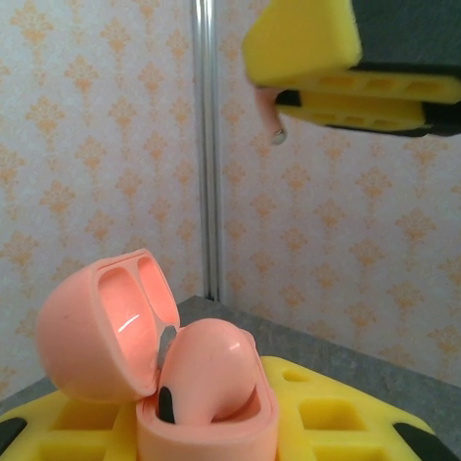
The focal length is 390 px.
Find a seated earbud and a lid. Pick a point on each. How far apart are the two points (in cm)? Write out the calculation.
Seated earbud: at (208, 377), depth ≈ 5.8 cm
Lid: at (104, 320), depth ≈ 5.5 cm
Difference across the image ≈ 1.8 cm
Depth difference = 5.8 − 5.5 = 0.3 cm
Straight-line distance = √(difference across the image² + depth difference²) = √(1.8² + 0.3²) = 1.8 cm
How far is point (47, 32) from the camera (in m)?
0.544
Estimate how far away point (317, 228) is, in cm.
72.2
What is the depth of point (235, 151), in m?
0.797
